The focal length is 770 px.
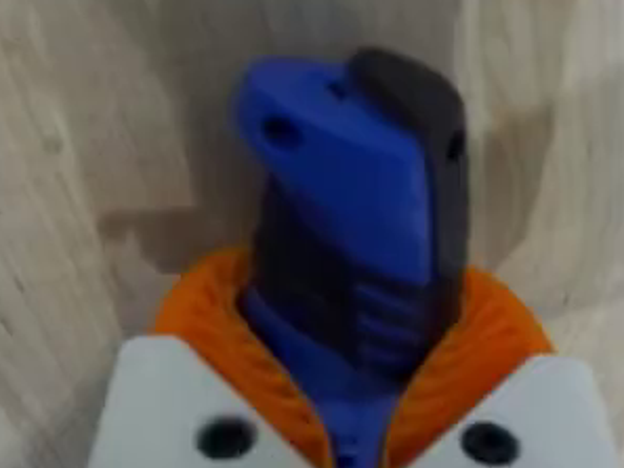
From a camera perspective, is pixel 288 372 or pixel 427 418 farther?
pixel 288 372

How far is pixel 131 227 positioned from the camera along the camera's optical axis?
181mm

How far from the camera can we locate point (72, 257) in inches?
7.27

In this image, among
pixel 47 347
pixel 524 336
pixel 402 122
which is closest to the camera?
pixel 402 122

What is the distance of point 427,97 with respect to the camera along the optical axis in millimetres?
149

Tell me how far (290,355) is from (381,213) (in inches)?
1.65

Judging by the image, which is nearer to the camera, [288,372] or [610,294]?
[288,372]

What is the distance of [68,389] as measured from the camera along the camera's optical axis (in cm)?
21.4

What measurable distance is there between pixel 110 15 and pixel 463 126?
0.234 feet

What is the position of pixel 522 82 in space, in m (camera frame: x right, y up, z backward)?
(0.046, 0.033, -0.167)

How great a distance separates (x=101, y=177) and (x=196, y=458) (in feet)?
0.223

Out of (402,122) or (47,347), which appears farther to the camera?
(47,347)

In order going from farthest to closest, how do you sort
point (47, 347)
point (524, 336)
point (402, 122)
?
point (47, 347) → point (524, 336) → point (402, 122)

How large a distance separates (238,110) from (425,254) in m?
0.047

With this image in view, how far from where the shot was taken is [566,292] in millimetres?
211

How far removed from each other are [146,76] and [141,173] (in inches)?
0.94

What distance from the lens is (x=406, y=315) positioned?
0.536ft

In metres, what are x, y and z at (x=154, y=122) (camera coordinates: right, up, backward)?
(-0.033, 0.024, -0.164)

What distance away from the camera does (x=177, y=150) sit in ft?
0.554

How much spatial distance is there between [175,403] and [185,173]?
0.053 m

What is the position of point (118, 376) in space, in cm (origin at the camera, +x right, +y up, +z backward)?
(-3.8, -2.9, -15.4)

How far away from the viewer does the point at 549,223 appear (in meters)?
0.194

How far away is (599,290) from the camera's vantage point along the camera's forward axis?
0.212 meters
